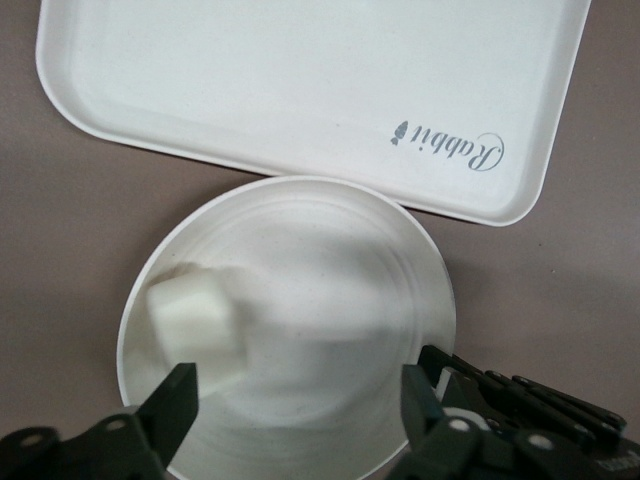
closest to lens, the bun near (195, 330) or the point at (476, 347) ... bun near (195, 330)
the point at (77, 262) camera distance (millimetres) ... 205
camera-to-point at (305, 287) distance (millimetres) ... 243
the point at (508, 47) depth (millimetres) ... 254
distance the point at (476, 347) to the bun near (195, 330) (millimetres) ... 205
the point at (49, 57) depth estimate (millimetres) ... 182
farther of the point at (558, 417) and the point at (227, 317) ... point at (227, 317)
